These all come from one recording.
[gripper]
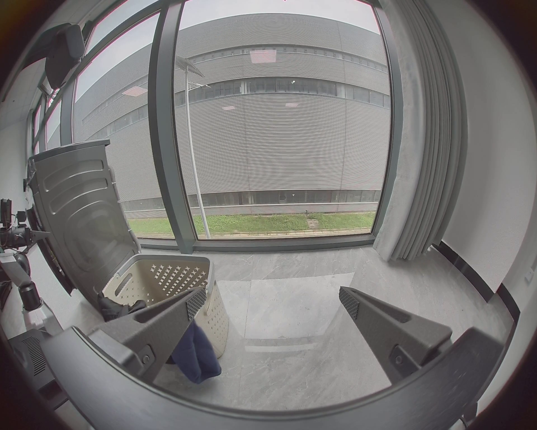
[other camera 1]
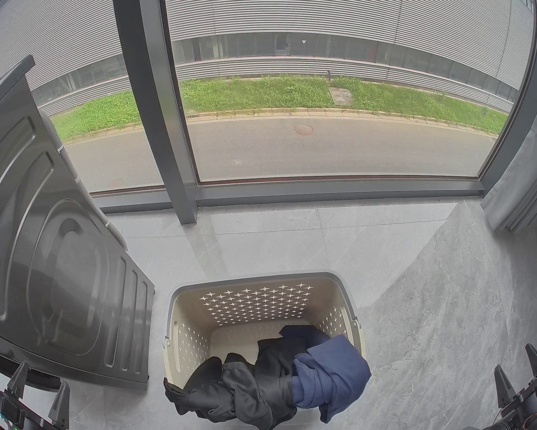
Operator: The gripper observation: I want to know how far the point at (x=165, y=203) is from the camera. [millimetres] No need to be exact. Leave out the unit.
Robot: 767
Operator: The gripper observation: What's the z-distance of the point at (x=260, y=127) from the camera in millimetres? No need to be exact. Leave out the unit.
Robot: 754
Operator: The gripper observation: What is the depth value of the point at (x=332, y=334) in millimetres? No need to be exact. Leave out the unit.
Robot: 474
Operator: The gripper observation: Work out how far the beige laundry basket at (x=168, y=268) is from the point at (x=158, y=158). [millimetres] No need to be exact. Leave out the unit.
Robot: 594
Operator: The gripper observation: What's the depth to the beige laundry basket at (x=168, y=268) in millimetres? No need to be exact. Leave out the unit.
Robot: 475
